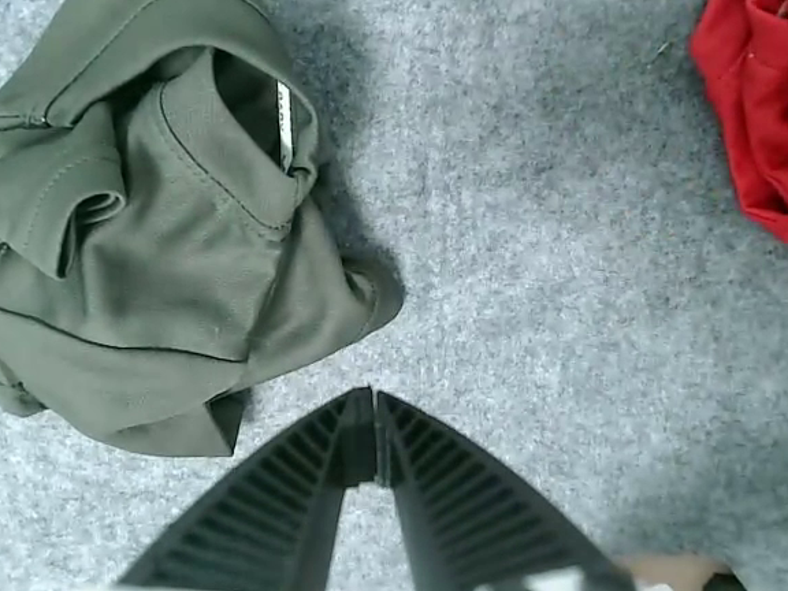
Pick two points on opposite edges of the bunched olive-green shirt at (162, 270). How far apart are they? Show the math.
Actual span ≈ 15.4 cm
Endpoints: (44, 31), (238, 425)
Span in the image = √((238 - 44)² + (425 - 31)²) = 439 px
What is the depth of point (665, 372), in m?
0.232
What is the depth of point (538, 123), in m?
0.217
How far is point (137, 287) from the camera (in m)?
0.191
